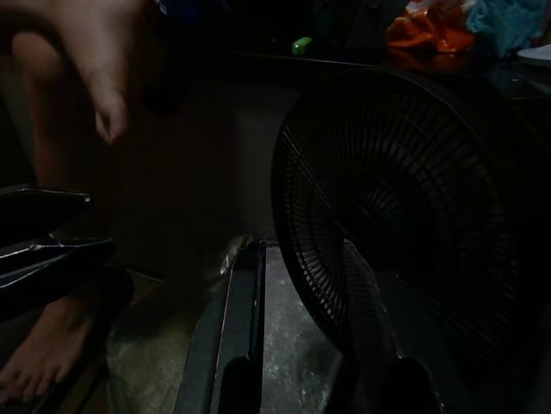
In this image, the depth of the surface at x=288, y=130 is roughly 41.0 centimetres.
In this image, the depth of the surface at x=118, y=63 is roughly 30.9 centimetres.
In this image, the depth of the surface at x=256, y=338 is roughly 7.3 centimetres.
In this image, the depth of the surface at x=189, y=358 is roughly 7.0 centimetres.
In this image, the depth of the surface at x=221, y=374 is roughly 6.6 centimetres.
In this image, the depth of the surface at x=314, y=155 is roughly 39.0 centimetres.
